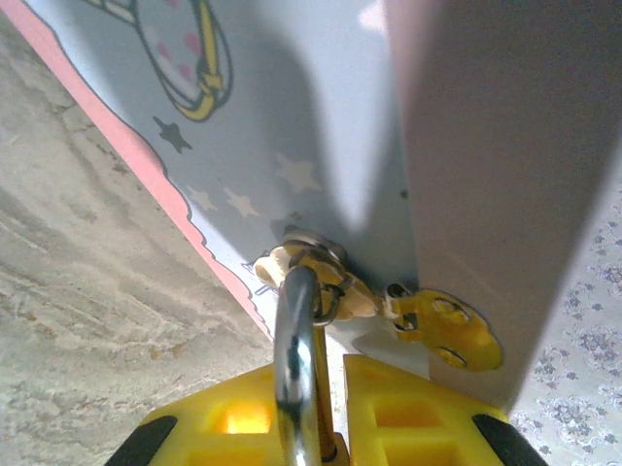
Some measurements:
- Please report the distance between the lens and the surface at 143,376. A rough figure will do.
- ~0.11 meters
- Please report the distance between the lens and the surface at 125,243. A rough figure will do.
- ~0.09 meters
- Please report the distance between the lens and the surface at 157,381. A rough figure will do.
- ~0.11 meters
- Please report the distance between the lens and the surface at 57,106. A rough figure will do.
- ~0.07 meters
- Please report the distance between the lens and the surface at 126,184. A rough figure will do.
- ~0.09 meters
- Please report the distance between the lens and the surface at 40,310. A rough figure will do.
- ~0.08 meters
